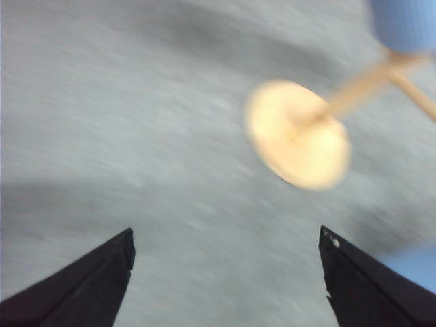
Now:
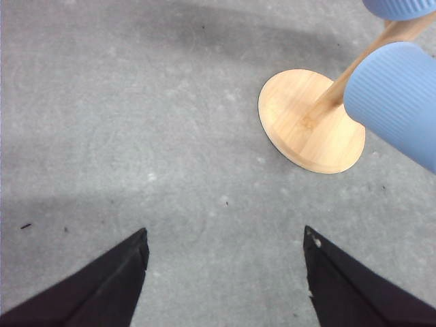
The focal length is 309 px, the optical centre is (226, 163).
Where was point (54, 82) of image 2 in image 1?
[41, 71]
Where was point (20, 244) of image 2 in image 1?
out of view
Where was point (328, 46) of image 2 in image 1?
[317, 62]
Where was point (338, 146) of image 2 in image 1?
[319, 162]
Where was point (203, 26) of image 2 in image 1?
[199, 29]
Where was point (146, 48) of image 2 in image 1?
[140, 45]
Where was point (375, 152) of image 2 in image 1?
[353, 171]
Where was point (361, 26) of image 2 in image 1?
[350, 46]
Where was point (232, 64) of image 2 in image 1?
[225, 70]
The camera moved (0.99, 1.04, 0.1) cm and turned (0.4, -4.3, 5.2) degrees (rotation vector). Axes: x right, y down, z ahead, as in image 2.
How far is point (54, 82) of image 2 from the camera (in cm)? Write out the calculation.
Same point in image 1: (41, 71)
Lens distortion: small
Without the rotation = (41, 71) rotated by (-0.4, 4.3, -5.2) degrees = (64, 92)
Disparity in x = 64 − 54 = 10 px
Pixels from centre = 64 − 226 = -162 px
Depth = (focal length × move right − pixels from centre × move ahead) ÷ disparity = (309 × 0.99 − (-162) × 0.1) ÷ 10 = (305.91 − (-16.2)) ÷ 10 = 322.11 ÷ 10 = 32.2 cm
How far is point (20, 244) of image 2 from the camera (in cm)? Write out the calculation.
Same point in image 1: out of view, so can't triangulate
Depth ≈ 24.6 cm
